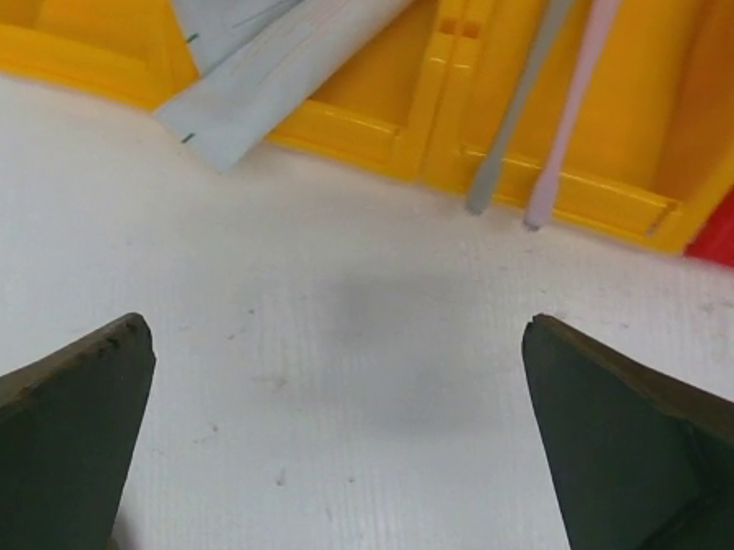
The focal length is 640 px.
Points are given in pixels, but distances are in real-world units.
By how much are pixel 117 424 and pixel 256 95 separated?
177 millimetres

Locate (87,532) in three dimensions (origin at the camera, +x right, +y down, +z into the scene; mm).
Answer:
(-49, 45, 111)

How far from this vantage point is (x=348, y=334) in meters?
0.325

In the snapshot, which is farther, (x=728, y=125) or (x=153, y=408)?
(x=153, y=408)

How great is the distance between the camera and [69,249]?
0.337 meters

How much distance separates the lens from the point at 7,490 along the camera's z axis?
0.084m

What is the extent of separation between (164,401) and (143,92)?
0.157 meters

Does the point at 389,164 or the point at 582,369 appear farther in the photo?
the point at 389,164

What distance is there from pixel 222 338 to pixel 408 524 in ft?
0.435

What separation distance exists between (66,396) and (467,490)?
0.829 feet

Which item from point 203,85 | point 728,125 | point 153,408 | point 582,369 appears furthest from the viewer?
point 153,408

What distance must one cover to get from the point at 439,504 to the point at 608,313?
12.5 centimetres

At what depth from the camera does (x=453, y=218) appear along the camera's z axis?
0.323m

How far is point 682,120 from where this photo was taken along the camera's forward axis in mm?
299

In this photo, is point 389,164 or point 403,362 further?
point 403,362

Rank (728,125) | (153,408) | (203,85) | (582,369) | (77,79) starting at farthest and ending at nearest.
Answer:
(153,408) → (77,79) → (203,85) → (728,125) → (582,369)

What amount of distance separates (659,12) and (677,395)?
0.923 ft

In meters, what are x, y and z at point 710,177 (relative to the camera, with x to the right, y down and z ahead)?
(0.136, -0.039, 0.254)

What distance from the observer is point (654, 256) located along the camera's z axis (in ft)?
1.033

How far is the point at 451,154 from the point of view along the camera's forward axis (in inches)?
10.91

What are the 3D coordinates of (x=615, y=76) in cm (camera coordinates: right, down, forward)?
(12.3, -9.9, 31.6)

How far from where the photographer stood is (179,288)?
0.332 meters

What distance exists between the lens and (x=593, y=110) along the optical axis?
0.316 metres
